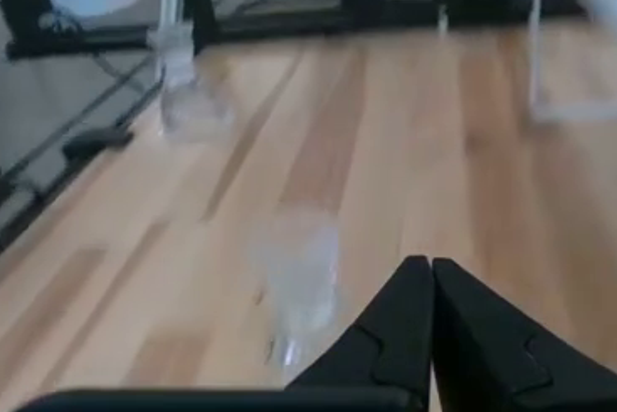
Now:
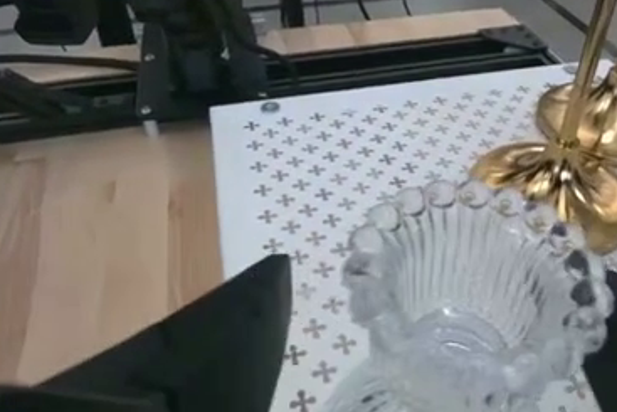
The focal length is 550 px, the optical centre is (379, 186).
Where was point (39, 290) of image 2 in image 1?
[368, 101]
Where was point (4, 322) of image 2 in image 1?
[346, 113]
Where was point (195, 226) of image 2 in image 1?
[478, 78]
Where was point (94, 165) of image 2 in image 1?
[399, 49]
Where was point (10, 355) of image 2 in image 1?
[353, 127]
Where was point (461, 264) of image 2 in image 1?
out of view
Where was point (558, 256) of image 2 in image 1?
moved
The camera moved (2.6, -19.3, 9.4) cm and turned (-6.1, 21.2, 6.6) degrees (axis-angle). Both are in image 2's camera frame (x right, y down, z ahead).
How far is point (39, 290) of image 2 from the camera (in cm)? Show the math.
Same point in image 1: (368, 101)
Lens distortion: small
Corrected for the turn = (368, 101) rotated by (6.1, -21.2, -6.6) degrees = (135, 44)
Parallax in y = 44 - 290 = -246 px
Pixels from centre = 44 - 186 = -142 px
Depth = (focal length * move down - pixels from centre * move ahead) / parallax = (550 * (-19.3) - (-142) * 9.4) / (-246) = (-10615 - (-1334.8)) / (-246) = -9280.2 / (-246) = 37.7 cm
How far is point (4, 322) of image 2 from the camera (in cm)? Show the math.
Same point in image 1: (346, 113)
Lens distortion: small
Corrected for the turn = (346, 113) rotated by (6.1, -21.2, -6.6) degrees = (110, 59)
Parallax in y = 59 - 322 = -263 px
Pixels from centre = 59 - 186 = -127 px
Depth = (focal length * move down - pixels from centre * move ahead) / parallax = (550 * (-19.3) - (-127) * 9.4) / (-263) = (-10615 - (-1193.8)) / (-263) = -9421.2 / (-263) = 35.8 cm
